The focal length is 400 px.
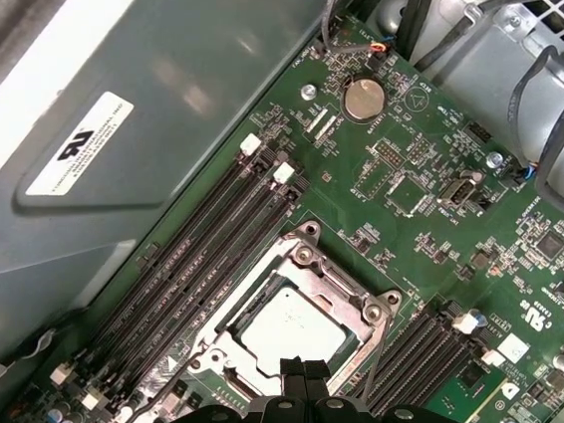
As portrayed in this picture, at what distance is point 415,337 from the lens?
0.202 m

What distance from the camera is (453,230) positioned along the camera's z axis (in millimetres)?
204

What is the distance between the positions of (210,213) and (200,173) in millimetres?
21

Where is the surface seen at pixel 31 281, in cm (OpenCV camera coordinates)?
(-8.6, 2.4, 13.3)

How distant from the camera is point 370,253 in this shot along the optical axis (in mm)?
204

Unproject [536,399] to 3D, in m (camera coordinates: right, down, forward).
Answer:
(0.136, 0.100, 0.206)

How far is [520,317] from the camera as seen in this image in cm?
20.5

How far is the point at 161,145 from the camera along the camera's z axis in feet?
0.462

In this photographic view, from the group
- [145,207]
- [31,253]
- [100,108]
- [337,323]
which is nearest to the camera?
[100,108]

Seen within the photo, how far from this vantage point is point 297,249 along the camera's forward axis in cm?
20.0

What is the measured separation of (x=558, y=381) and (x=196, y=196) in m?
0.214

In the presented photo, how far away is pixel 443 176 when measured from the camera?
20.3 cm

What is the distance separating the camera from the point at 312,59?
0.661ft

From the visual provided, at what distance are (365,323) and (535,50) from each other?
173mm

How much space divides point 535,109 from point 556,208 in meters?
0.056

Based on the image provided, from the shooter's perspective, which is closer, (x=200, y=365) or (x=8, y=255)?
(x=8, y=255)

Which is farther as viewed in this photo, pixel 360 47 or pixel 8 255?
pixel 360 47
